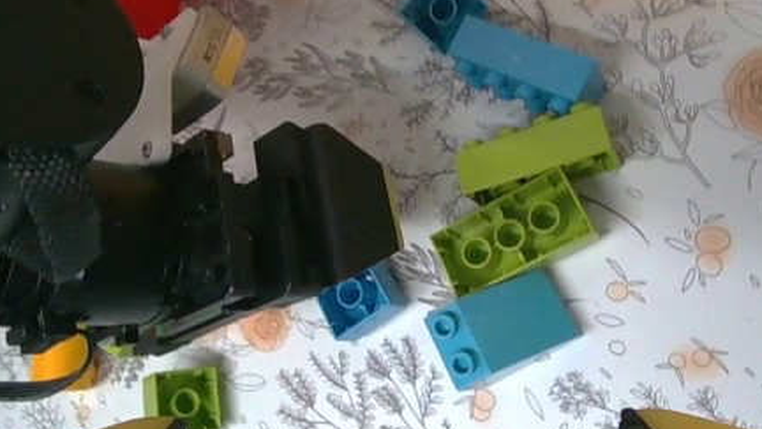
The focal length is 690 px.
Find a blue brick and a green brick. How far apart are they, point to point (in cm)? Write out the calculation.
Blue brick: at (500, 329), depth ≈ 27.2 cm
Green brick: at (514, 226), depth ≈ 29.2 cm
Difference in the image plane ≈ 4.0 cm
Depth difference = 29.2 - 27.2 = 2.0 cm
Total distance = √(difference in the image plane² + depth difference²) = √(4.0² + 2.0²) = 4.5 cm
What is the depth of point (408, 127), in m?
0.342
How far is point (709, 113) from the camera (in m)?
0.285
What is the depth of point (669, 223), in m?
0.282
